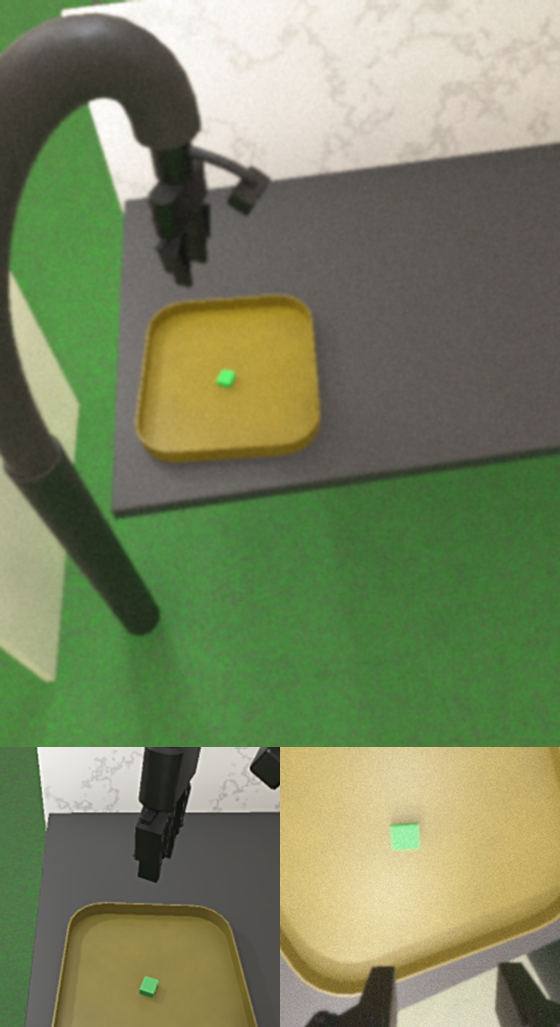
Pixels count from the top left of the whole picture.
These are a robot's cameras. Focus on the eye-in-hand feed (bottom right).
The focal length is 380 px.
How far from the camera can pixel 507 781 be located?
37.6 centimetres

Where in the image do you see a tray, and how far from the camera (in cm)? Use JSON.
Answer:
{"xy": [375, 767], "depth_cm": 36.9}

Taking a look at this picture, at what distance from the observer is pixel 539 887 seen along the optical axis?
16.15 inches

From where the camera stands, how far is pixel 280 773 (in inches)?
14.48

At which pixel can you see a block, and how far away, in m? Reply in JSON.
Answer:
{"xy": [405, 836], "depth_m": 0.377}

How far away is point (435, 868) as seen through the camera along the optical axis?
1.314 ft

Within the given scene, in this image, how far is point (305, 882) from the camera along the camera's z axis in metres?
0.402

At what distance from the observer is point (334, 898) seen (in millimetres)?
408

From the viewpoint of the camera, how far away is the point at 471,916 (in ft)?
1.374
